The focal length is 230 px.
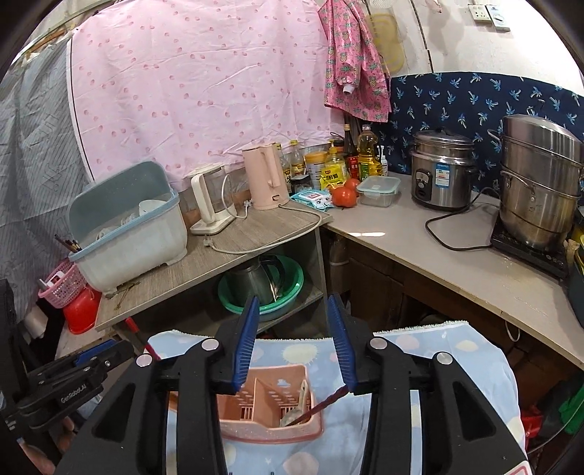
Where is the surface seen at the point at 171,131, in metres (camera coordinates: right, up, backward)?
(-0.444, 0.416, -0.662)

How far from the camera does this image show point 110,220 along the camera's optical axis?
63.4 cm

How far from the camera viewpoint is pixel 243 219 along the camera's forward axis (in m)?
0.815

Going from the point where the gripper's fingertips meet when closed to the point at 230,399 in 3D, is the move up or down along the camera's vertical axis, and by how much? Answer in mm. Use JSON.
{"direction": "down", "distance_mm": 175}

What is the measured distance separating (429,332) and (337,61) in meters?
1.067

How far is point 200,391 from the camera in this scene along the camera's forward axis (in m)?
0.053

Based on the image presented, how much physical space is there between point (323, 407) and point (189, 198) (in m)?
0.860

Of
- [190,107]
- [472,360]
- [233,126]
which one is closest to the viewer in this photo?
[472,360]

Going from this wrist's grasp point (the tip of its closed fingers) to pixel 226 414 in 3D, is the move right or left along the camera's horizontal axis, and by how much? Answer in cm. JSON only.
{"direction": "left", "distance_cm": 9.0}

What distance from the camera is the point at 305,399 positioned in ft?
0.707

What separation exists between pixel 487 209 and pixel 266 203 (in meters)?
0.880

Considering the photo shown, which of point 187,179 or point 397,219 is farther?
point 187,179

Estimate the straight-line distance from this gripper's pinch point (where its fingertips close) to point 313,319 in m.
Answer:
1.042

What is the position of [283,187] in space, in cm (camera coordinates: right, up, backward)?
(-4.0, 22.5, -85.0)

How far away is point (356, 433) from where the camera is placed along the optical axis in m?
0.228

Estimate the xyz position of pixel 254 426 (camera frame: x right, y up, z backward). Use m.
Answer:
(-0.039, -0.179, -0.170)

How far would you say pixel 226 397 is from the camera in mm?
245

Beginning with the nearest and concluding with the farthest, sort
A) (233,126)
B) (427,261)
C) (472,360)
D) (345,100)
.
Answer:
(472,360) < (427,261) < (233,126) < (345,100)

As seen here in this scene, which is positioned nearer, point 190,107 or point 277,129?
point 190,107

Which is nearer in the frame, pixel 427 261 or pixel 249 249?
pixel 427 261

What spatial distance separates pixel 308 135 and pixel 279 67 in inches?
14.77

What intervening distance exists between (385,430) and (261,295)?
818 mm

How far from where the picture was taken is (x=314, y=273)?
2.951 ft

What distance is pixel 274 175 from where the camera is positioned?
778 millimetres

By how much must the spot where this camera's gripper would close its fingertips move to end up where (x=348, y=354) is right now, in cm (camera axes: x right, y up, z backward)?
(1.9, -0.4, 5.3)

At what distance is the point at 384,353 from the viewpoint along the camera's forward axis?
68 mm

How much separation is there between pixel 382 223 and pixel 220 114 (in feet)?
2.370
